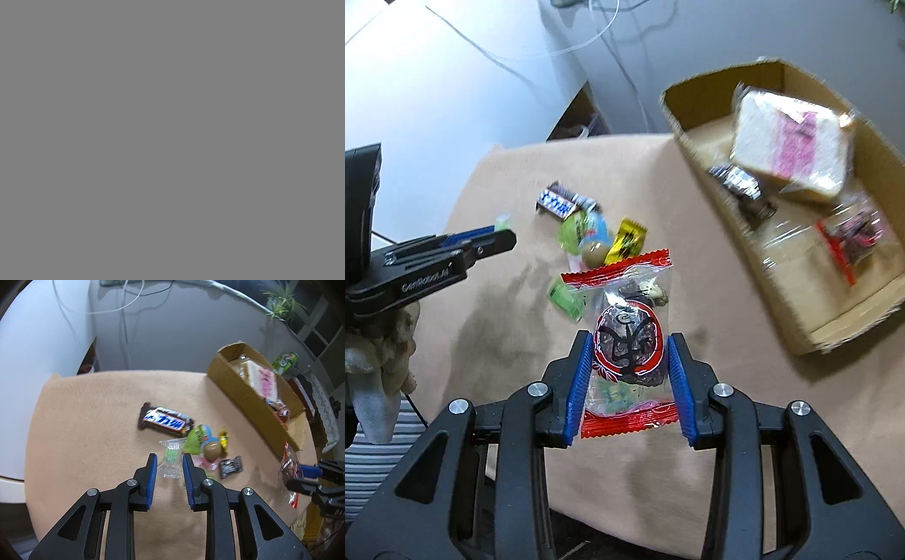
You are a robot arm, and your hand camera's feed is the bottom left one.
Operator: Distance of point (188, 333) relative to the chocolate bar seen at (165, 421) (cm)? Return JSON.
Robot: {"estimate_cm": 55.1}
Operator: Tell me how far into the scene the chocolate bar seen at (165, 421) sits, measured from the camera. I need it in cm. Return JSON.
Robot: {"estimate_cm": 18.0}
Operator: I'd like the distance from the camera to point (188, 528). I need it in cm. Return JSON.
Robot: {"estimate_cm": 14.2}
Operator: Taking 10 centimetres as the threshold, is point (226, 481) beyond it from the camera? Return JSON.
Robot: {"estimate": true}
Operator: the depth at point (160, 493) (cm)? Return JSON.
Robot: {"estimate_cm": 15.8}
